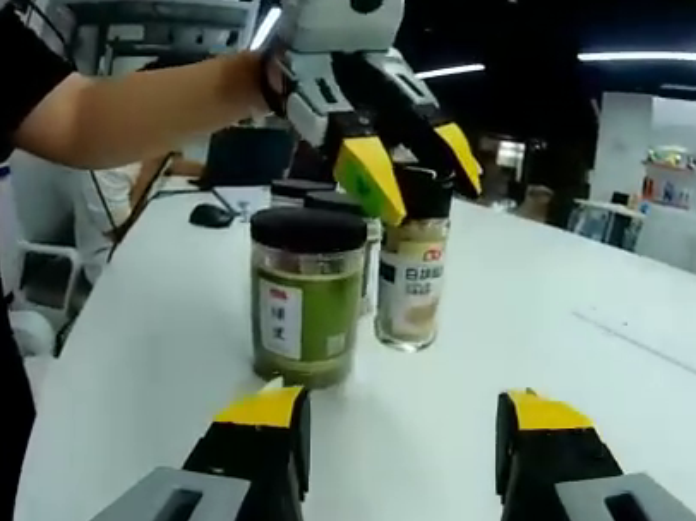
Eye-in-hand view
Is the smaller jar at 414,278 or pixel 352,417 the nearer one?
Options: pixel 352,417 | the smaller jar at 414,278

the smaller jar at 414,278

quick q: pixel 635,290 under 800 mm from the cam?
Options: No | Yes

Yes

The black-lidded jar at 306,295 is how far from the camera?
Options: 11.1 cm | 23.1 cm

23.1 cm

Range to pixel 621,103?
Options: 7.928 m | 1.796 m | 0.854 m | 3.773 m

3.773 m

